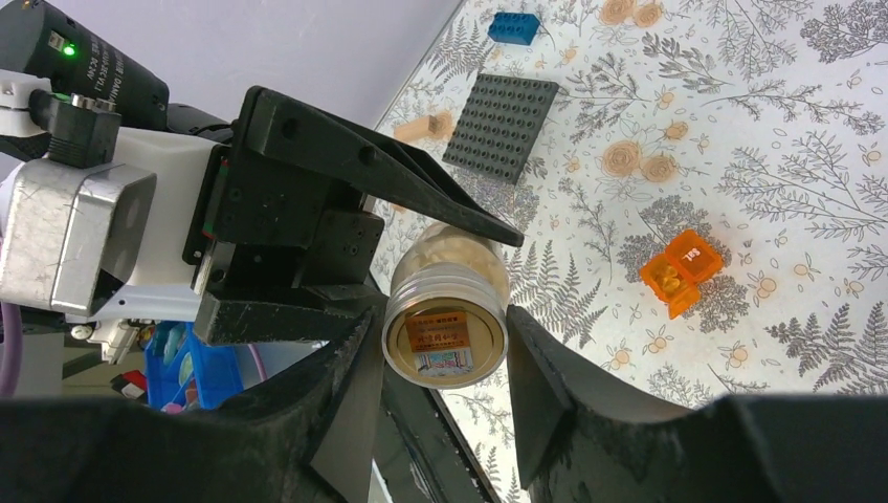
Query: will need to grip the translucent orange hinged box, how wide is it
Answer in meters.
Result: 0.058m.
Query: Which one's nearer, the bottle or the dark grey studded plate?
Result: The bottle.
